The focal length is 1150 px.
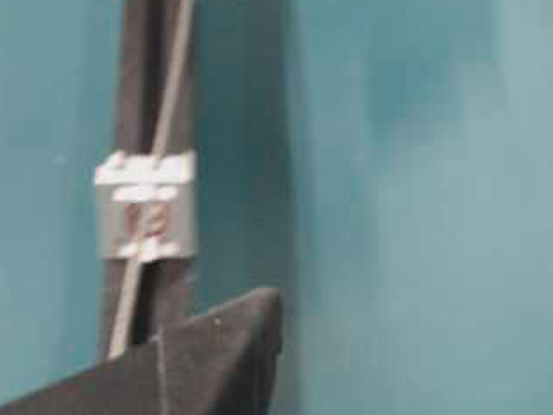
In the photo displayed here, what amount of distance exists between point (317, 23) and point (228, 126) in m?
0.05

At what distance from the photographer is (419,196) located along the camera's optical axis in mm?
321

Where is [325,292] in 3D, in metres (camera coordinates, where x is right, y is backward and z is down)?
(0.013, -0.300, 0.022)

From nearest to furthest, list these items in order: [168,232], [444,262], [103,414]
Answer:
1. [103,414]
2. [168,232]
3. [444,262]

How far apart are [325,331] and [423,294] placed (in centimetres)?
2.9

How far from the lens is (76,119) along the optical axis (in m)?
0.33

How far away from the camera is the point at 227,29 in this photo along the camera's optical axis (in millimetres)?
358

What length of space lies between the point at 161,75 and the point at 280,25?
74 mm

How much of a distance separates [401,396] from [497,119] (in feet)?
0.33

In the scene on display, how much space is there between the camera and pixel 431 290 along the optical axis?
30.2 centimetres

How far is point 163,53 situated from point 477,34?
11.1 cm

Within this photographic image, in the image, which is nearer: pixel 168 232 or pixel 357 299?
pixel 168 232

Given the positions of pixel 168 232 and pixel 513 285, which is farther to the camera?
pixel 513 285

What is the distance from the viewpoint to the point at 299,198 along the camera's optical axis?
319 mm

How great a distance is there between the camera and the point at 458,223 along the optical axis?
1.038 feet

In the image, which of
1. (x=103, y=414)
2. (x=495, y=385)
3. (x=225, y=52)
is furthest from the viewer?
(x=225, y=52)

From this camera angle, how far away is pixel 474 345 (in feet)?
0.96

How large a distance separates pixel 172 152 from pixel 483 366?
9.5 cm

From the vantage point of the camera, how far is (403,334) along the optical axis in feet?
0.96

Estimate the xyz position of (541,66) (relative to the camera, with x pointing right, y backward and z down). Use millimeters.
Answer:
(82, -355, -44)

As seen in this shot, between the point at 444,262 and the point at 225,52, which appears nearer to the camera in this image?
the point at 444,262

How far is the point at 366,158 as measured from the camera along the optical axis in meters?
0.33

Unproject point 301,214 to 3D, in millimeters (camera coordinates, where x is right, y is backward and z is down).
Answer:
(7, -316, 2)
